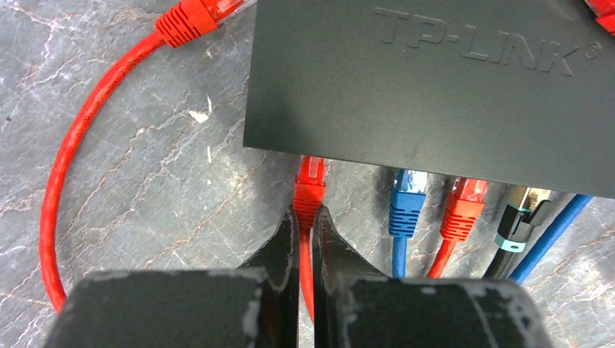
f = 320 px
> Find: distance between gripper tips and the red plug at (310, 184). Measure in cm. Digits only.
2.2
